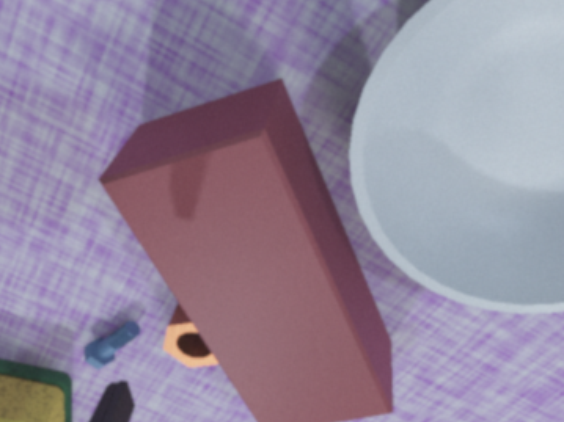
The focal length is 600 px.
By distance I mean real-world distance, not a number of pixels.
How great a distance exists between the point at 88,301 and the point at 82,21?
9.5cm

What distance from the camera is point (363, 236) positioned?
0.574 ft

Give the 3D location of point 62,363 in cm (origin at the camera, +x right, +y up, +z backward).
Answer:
(-7.9, -5.6, -22.4)

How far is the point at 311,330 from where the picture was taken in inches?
6.13

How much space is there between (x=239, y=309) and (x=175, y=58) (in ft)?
0.215

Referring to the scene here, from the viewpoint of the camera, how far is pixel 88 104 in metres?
0.163

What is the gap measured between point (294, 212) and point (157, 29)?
5.7 centimetres

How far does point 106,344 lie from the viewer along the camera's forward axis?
20.5 centimetres

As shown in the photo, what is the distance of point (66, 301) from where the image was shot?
20.6 cm

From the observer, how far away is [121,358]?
0.218m

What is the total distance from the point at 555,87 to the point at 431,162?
3.5 cm

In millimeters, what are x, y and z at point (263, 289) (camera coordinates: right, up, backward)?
(-5, -20, -150)

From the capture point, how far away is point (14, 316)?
21.2 centimetres

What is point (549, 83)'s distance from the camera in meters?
0.138

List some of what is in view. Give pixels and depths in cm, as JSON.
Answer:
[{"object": "nut", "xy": [186, 342], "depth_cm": 20.2}, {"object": "block", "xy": [258, 258], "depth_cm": 14.5}, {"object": "bolt", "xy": [109, 344], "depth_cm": 20.4}]
